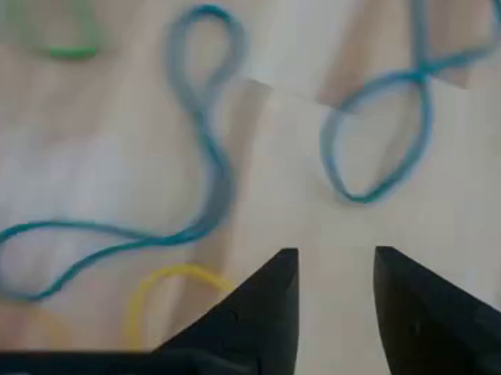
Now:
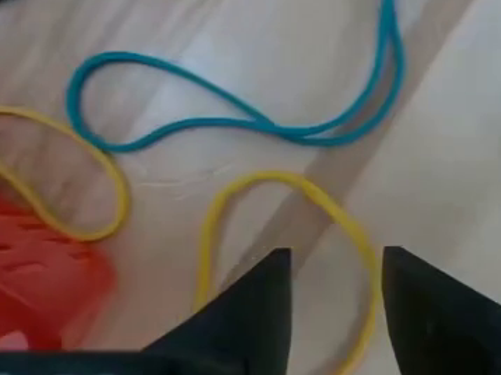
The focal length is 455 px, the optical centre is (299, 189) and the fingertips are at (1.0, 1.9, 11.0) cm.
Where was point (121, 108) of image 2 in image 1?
[31, 266]
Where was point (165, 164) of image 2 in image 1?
[83, 293]
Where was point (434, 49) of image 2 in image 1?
[242, 154]
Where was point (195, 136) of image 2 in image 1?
[98, 266]
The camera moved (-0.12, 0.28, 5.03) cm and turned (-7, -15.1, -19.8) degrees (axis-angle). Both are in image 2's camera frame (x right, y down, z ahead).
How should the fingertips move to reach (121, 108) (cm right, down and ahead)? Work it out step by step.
Match in image 1: (31, 266)
Lens distortion: small
With the camera's turn undone = (31, 266) rotated by (7, 15.1, 19.8) degrees = (172, 140)
Parallax in x = 172 - 121 = 51 px
Pixels from centre = 172 - 299 = -127 px
Depth = (focal length * move right - pixels from centre * move ahead) / parallax = (455 * (-0.12) - (-127) * 5.03) / 51 = (-54.6 - (-638.81)) / 51 = 584.21 / 51 = 11.5 cm
Right of the camera = (x - centre x) * depth / focal length = (121 - 299) * 11.5 / 455 = -4.5 cm
Down from the camera = (y - centre y) * depth / focal length = (108 - 189) * 11.5 / 455 = -2.0 cm
From the fingertips = (right, down, depth) - fingertips = (-4.5, -2.0, 11.5) - (1.0, 1.9, 11.0) = (-5.5, -3.9, 0.5) cm
Between the fingers? no
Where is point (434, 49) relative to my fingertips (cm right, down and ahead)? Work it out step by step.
Match in image 1: (242, 154)
Lens distortion: small
With the camera's turn undone = (242, 154) rotated by (7, 15.1, 19.8) degrees = (386, 101)
Parallax in y = 101 - 49 = 52 px
Pixels from centre = 101 - 189 = -88 px
Depth = (focal length * move down - pixels from centre * move ahead) / parallax = (455 * 0.28 - (-88) * 5.03) / 52 = (127.4 - (-442.64)) / 52 = 570.04 / 52 = 11.0 cm
Right of the camera = (x - centre x) * depth / focal length = (434 - 299) * 11.0 / 455 = 3.3 cm
Down from the camera = (y - centre y) * depth / focal length = (49 - 189) * 11.0 / 455 = -3.4 cm
From the fingertips = (right, down, depth) - fingertips = (3.3, -3.4, 11.0) - (1.0, 1.9, 11.0) = (2.3, -5.3, 0.0) cm
Between the fingers? no
